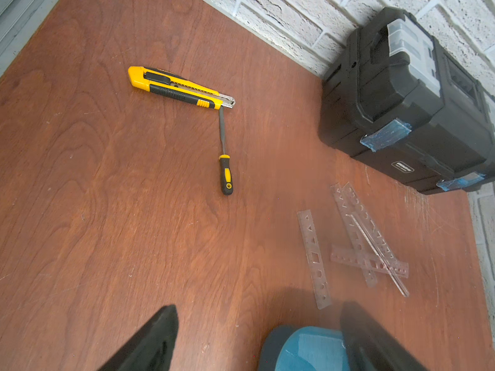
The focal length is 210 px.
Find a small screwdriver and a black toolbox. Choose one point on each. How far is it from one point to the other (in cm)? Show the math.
Small screwdriver: pixel (225, 170), depth ≈ 32.9 cm
Black toolbox: pixel (412, 117), depth ≈ 35.9 cm
Gap across the image ≈ 32.8 cm
Depth gap = 35.9 - 32.9 = 3.0 cm
Total distance = sqrt(gap across the image^2 + depth gap^2) = sqrt(32.8^2 + 3.0^2) = 32.9 cm
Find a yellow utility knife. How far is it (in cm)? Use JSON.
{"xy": [154, 80], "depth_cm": 31.2}
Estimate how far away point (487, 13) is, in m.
0.407
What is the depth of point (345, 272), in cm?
40.0
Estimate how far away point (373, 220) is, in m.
0.470
